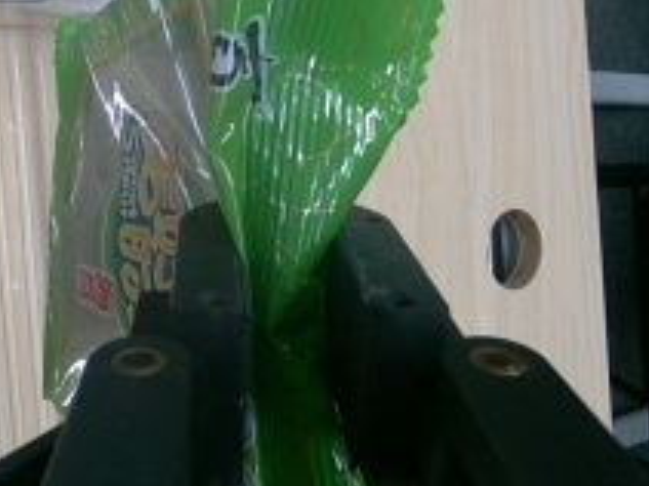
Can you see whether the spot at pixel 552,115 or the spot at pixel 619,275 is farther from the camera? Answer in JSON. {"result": "spot at pixel 619,275"}
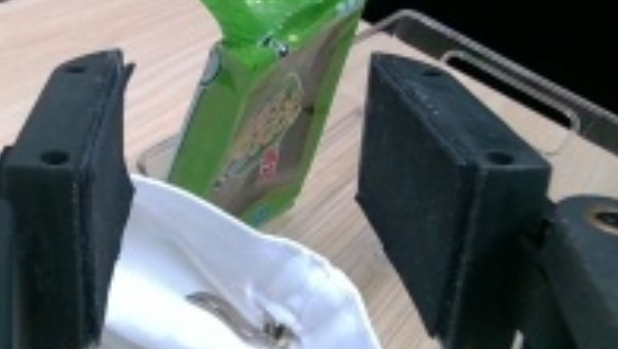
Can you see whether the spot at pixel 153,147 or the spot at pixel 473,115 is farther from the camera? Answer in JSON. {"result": "spot at pixel 153,147"}
